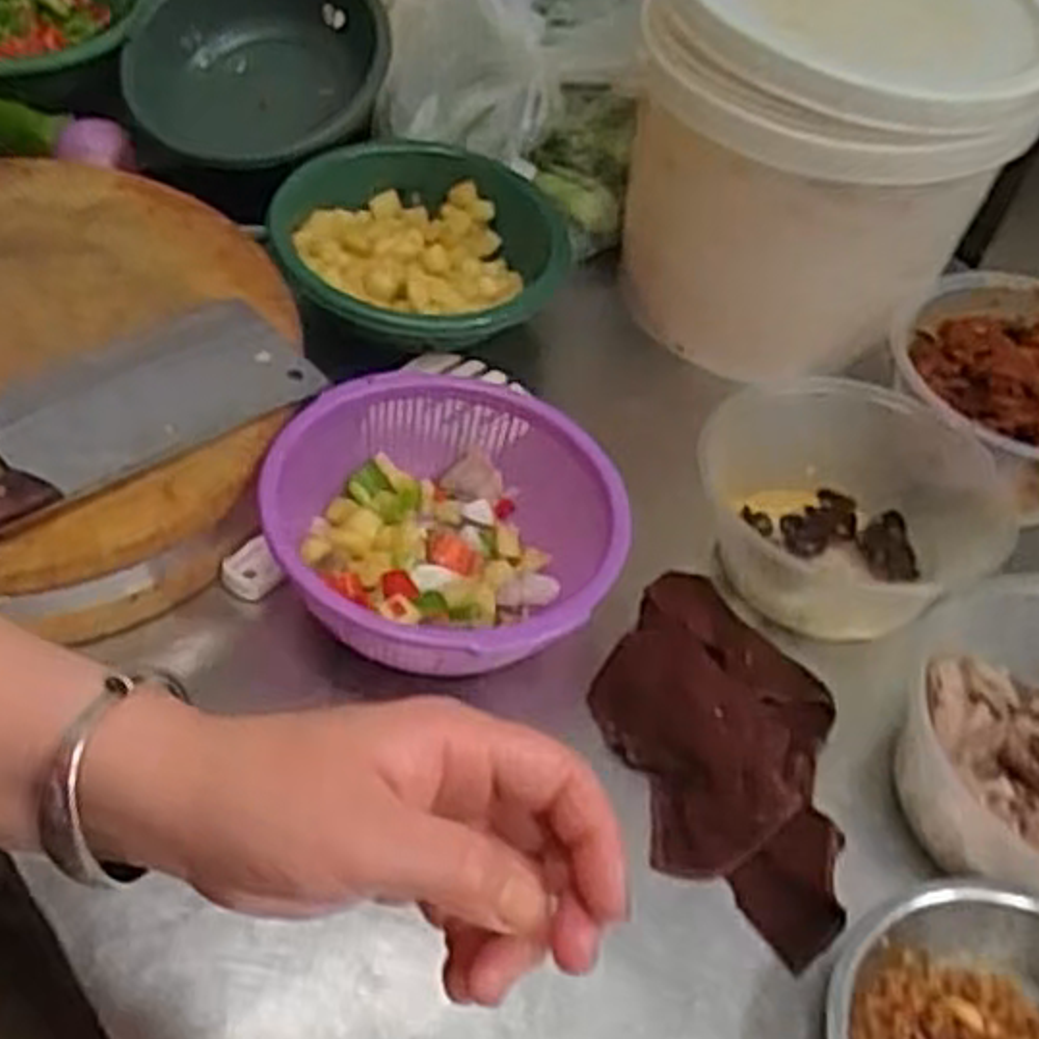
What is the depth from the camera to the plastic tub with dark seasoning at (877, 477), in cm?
75.1
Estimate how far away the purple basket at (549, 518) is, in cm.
73.5
